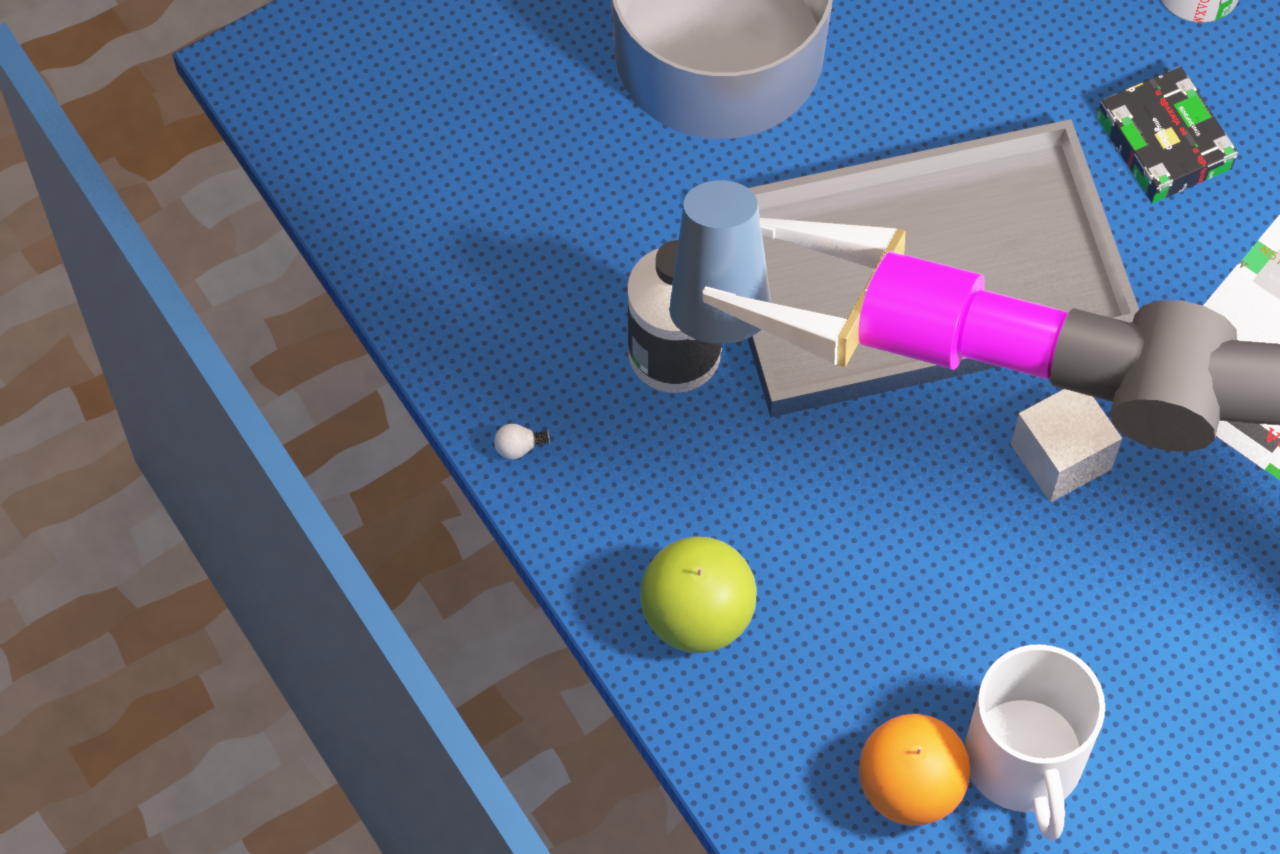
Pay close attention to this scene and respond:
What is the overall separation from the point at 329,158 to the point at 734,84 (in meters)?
0.32

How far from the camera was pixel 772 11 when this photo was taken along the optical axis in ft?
7.80

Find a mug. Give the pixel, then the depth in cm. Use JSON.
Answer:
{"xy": [1034, 723], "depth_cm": 212.3}

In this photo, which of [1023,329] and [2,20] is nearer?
[1023,329]

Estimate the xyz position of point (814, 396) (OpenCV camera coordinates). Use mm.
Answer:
(128, -22, 2215)

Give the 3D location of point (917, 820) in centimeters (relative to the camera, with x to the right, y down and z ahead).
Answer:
(18.9, 26.8, 205.5)

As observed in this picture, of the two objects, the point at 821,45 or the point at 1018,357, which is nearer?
the point at 1018,357

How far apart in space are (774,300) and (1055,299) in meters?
0.21

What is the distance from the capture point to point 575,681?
9.213ft

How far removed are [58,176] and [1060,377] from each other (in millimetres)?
827

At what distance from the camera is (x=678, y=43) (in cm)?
236.4

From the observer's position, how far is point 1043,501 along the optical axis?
220.0 centimetres

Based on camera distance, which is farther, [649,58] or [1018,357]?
[649,58]

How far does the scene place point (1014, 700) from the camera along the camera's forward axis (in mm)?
2129

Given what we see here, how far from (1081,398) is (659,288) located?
31.7 centimetres

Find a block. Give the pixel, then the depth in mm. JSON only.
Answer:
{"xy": [1065, 442], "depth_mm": 2162}

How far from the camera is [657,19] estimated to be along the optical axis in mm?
2374

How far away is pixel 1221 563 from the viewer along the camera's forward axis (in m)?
2.18

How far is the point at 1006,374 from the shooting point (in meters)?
2.25
